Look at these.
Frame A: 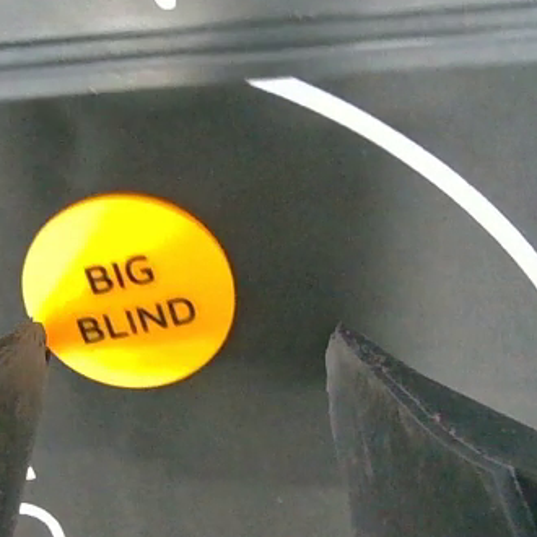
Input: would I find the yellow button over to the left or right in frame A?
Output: Left
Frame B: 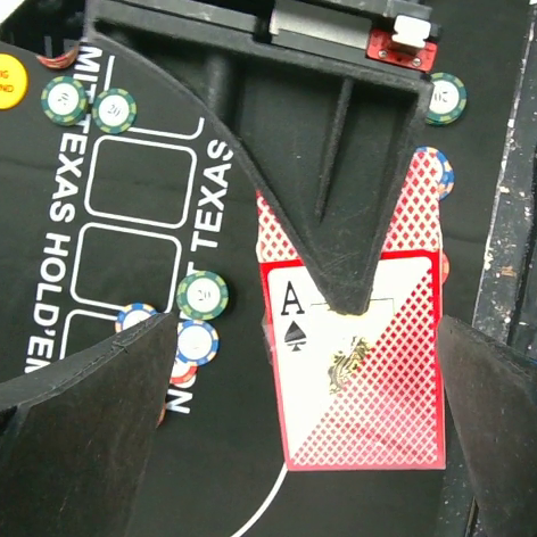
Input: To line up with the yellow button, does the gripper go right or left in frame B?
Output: Left
